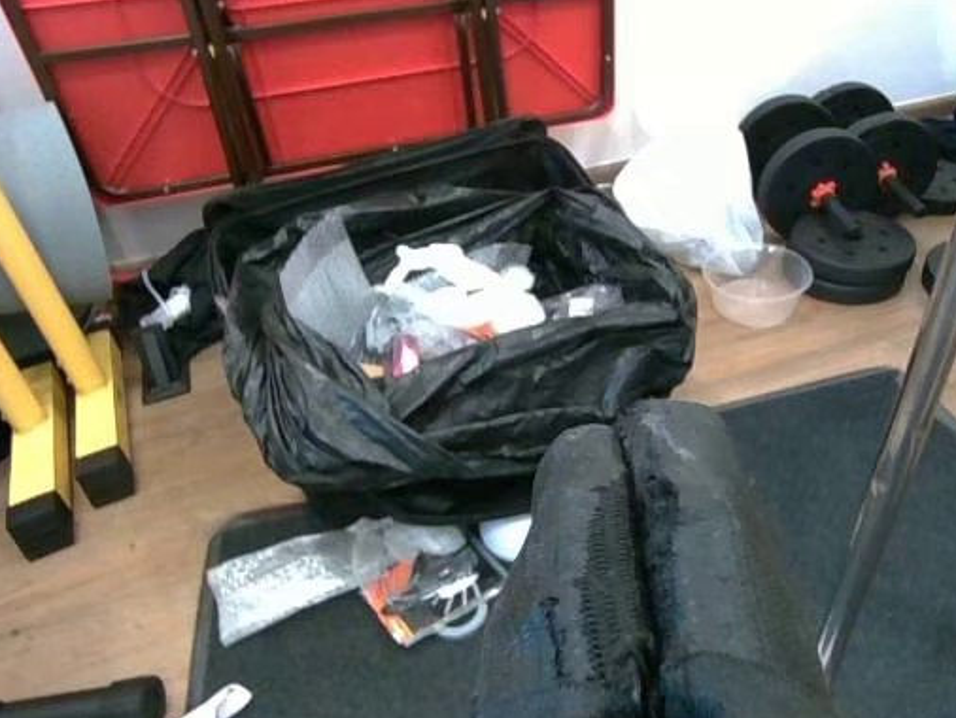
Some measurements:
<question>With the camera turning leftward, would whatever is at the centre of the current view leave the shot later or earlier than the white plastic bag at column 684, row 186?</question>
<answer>later</answer>
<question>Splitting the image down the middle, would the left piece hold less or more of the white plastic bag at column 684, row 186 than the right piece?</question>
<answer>less</answer>
